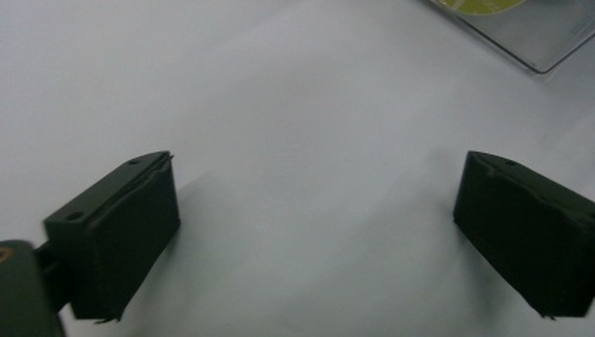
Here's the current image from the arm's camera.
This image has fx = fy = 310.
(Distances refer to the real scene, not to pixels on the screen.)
### Q: distance between pixel (185, 169) and pixel (434, 205)?
A string stretched from pixel (185, 169) to pixel (434, 205) would measure 8.4 cm.

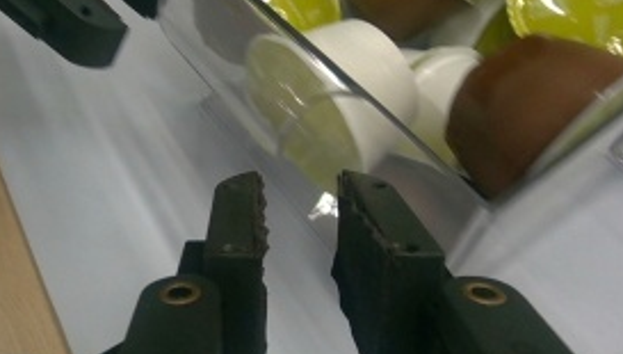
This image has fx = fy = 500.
### Q: distance between pixel (455, 65) and pixel (423, 268)?
A string stretched from pixel (455, 65) to pixel (423, 268) would measure 11.7 cm.

